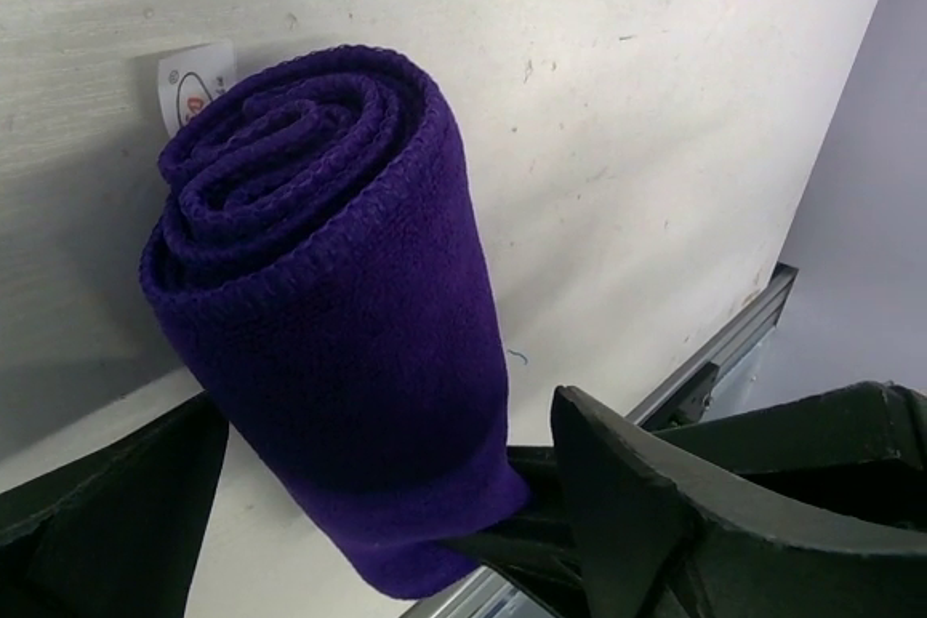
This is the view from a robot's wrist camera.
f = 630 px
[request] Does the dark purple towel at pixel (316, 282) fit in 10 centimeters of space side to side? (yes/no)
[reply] yes
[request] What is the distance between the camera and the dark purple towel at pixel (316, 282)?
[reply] about 9.4 centimeters
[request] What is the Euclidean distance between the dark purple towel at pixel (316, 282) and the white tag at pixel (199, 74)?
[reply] about 6.7 centimeters
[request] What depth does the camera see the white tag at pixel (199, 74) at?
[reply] about 13.2 centimeters
